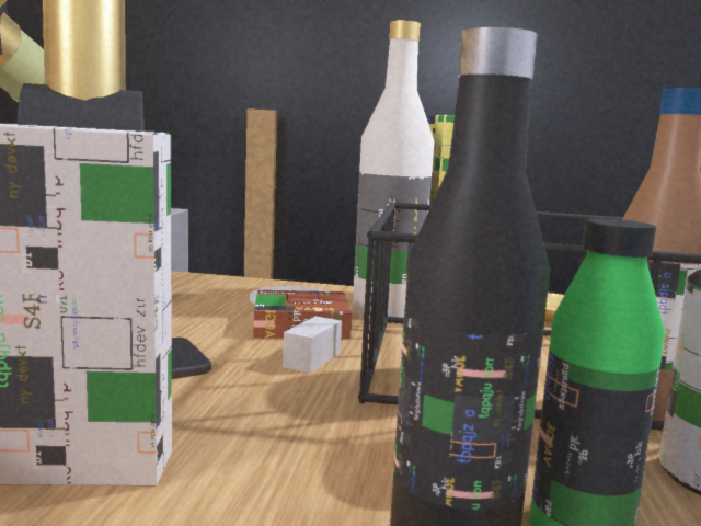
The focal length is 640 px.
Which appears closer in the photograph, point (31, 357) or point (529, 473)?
point (31, 357)

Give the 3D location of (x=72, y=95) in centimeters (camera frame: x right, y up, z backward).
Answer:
(-26.3, 15.8, -61.7)

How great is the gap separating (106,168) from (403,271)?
1.292 feet

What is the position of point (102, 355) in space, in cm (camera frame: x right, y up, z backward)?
(-12.5, -4.7, -32.7)

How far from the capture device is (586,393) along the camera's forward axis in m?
0.283

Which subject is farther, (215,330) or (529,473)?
(215,330)

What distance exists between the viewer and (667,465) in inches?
14.63

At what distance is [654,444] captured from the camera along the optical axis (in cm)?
41.6

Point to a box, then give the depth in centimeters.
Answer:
(72, 301), 32.1 centimeters

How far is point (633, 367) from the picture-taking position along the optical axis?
0.277 meters

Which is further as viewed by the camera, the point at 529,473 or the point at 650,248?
the point at 529,473

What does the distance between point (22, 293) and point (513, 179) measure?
23.9 centimetres

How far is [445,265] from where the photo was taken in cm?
25.0

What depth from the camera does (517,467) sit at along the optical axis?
0.875ft

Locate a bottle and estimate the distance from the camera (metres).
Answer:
(474, 307), 0.246 metres

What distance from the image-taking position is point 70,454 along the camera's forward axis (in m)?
0.337

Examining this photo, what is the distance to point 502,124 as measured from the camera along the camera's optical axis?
0.247 metres

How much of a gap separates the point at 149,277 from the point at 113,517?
0.117 metres

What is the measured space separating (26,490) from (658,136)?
444 millimetres
